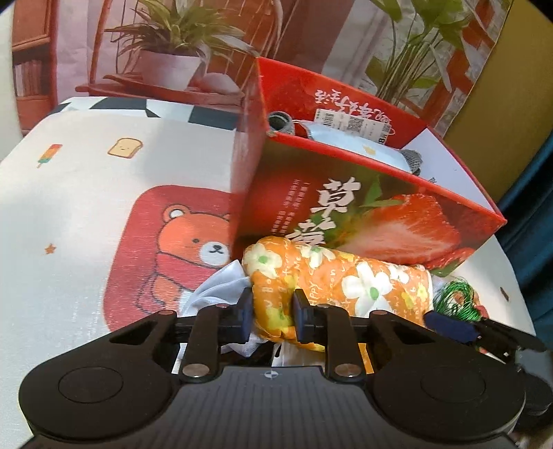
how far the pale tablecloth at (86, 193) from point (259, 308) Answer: About 21.6 centimeters.
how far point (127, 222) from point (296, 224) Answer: About 15.3 centimeters.
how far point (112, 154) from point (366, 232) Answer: About 29.5 centimeters.
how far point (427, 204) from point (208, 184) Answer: About 21.8 centimeters.
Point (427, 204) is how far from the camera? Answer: About 17.9 centimeters.
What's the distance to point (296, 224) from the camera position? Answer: About 18.9 centimeters.
